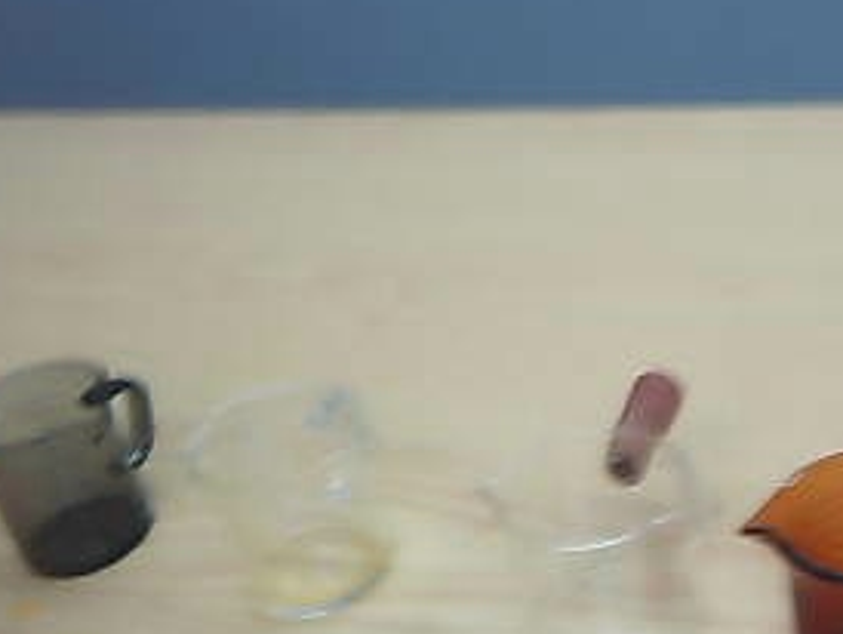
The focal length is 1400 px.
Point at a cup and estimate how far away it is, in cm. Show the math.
Location: (44, 441)
Endpoints: (15, 369), (132, 547)
Size in pixels = √((132 - 15)² + (547 - 369)²) = 213 px
Physical size ≈ 8.2 cm
Depth = focal length · physical size / size in pixels = 1400 · 8.2 / 213 = 53.9 cm
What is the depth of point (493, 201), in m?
0.726
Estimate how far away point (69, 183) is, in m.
0.854
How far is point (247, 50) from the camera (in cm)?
235.1
